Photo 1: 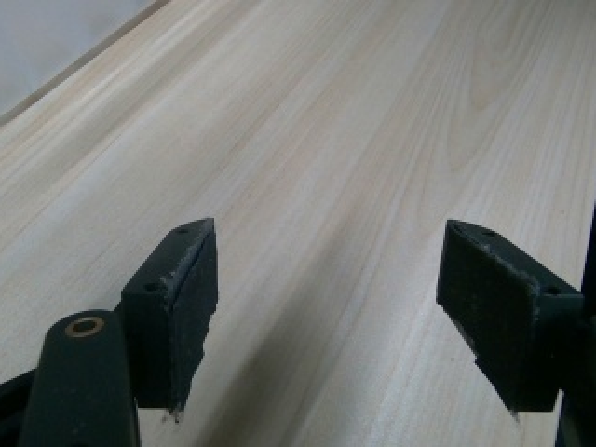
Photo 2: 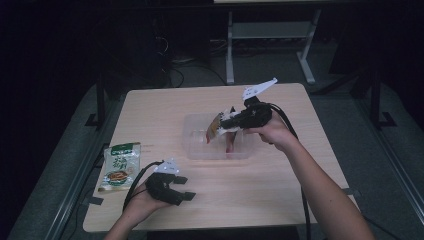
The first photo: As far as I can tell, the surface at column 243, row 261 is 14.3 centimetres from the camera.
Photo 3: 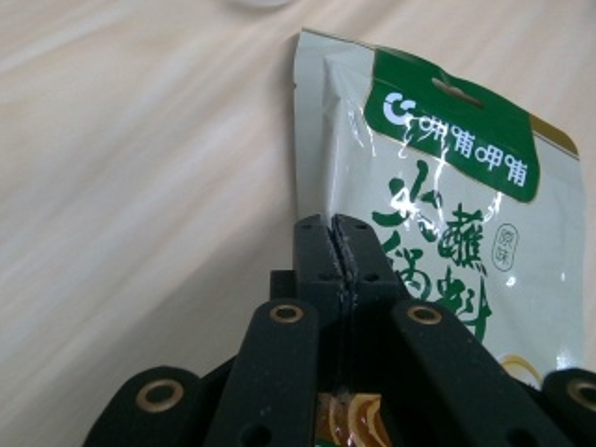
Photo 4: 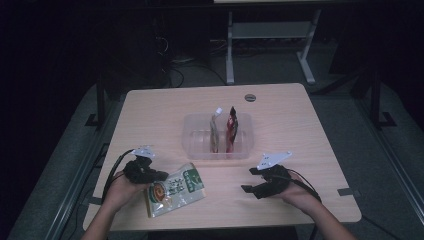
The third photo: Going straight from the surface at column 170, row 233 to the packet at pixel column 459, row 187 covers 9.4 centimetres.
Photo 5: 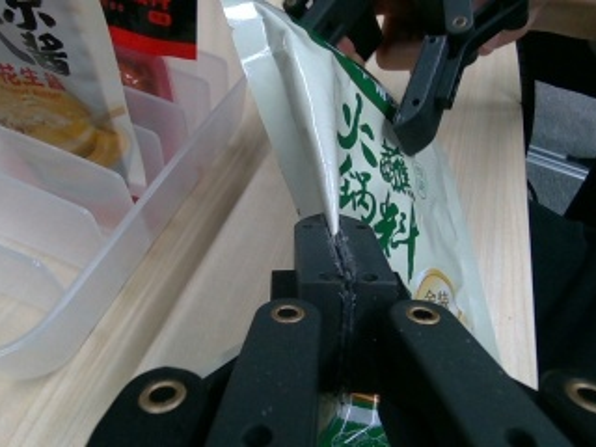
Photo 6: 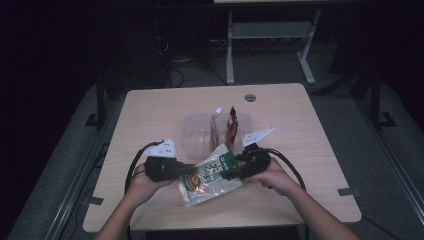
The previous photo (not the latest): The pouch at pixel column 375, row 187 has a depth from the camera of 12.9 centimetres.
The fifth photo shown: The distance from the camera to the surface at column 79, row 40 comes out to 14.8 centimetres.
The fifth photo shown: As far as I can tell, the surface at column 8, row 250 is 14.9 centimetres from the camera.
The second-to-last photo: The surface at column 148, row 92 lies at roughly 22.4 centimetres from the camera.
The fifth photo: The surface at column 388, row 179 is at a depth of 14.3 centimetres.
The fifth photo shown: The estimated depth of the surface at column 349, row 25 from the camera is 19.4 centimetres.
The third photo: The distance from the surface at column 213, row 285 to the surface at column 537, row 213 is 11.8 centimetres.
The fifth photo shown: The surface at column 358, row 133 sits 13.4 centimetres from the camera.
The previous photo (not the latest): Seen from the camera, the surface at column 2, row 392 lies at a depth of 17.7 centimetres.
